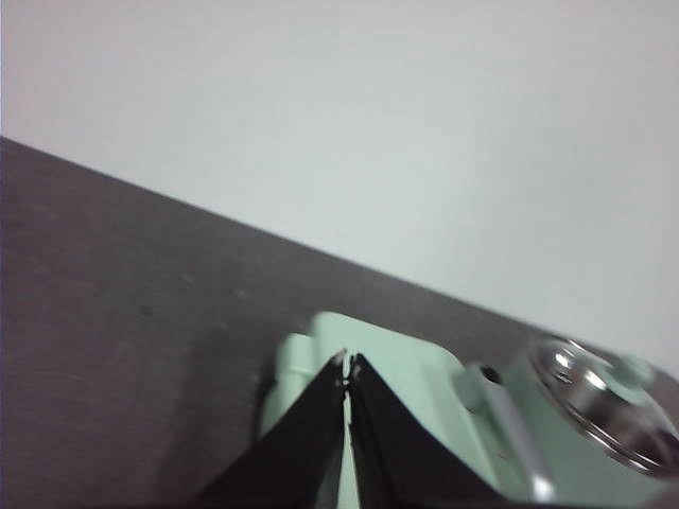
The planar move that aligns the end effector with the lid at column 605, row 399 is 0.23 metres right and 0.20 metres down.
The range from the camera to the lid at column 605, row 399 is 0.43 metres.
